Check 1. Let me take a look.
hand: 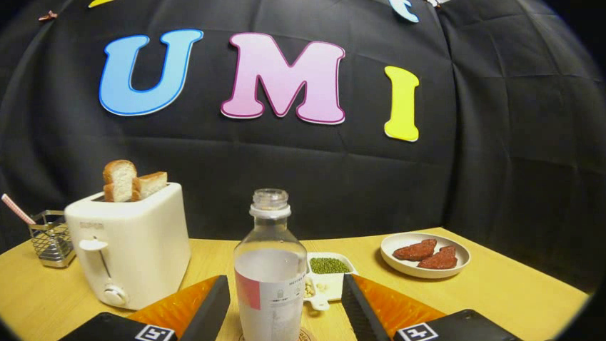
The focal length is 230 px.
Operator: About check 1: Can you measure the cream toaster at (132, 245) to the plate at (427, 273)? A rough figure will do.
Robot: 44 centimetres.
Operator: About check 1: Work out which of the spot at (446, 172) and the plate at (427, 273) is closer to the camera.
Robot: The plate at (427, 273).
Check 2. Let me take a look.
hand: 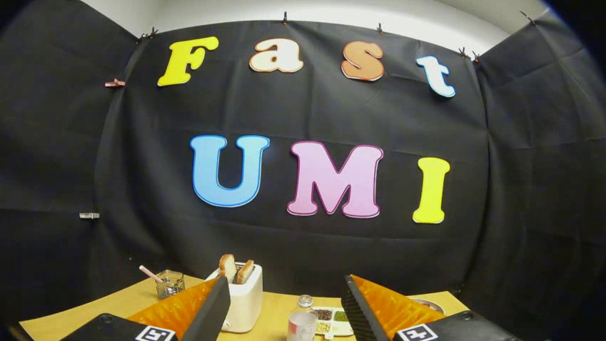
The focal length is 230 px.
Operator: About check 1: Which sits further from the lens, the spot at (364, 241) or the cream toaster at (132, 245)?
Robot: The spot at (364, 241).
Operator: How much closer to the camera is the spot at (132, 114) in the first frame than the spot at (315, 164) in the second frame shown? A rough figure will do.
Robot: 38 centimetres.
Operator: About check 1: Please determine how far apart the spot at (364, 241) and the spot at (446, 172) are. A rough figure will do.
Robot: 60 centimetres.
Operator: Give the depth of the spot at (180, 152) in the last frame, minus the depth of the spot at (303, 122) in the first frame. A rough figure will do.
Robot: 22 centimetres.
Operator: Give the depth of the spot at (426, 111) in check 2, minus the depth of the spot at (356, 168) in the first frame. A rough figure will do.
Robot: 22 centimetres.
